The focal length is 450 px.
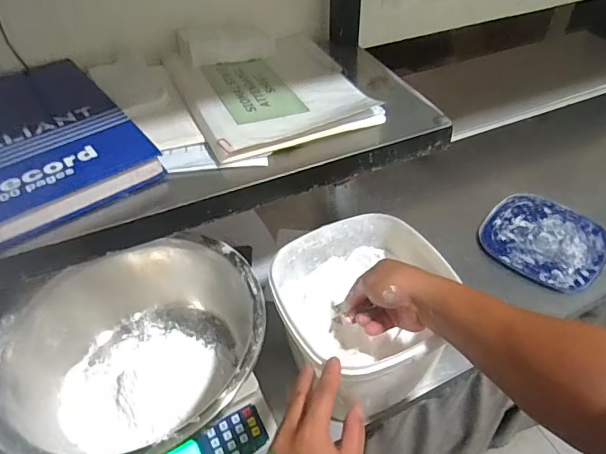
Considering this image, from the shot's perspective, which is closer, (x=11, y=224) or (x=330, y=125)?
(x=11, y=224)

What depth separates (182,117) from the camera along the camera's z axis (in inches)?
23.94

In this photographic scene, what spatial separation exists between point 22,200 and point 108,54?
0.31 m

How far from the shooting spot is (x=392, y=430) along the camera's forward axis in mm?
742

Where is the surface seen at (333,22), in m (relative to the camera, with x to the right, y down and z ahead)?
(0.052, -0.331, 0.720)

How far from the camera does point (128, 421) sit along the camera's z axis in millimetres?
556

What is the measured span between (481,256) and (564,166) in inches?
41.56

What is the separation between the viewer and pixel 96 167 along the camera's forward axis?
1.592 feet

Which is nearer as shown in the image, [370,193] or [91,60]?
[91,60]

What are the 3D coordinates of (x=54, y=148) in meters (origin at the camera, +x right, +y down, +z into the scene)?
(-0.261, -0.084, 0.501)

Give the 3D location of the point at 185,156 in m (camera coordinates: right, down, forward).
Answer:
(-0.136, -0.084, 0.542)

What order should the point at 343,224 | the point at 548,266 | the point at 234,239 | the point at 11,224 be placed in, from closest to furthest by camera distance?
the point at 11,224
the point at 343,224
the point at 548,266
the point at 234,239

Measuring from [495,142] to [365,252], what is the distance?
0.64 meters

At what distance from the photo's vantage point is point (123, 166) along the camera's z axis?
490 mm

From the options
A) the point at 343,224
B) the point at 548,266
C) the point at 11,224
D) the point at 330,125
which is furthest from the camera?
the point at 548,266

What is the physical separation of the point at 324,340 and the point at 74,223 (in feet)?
1.04

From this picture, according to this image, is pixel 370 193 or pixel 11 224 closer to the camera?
pixel 11 224

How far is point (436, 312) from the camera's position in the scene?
46.9 cm

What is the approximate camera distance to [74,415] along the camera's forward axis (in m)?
0.56

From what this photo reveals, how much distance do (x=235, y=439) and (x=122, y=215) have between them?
308mm

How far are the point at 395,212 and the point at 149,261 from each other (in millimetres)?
503

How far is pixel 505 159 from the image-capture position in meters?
1.13

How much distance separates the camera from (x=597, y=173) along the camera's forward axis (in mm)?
1526
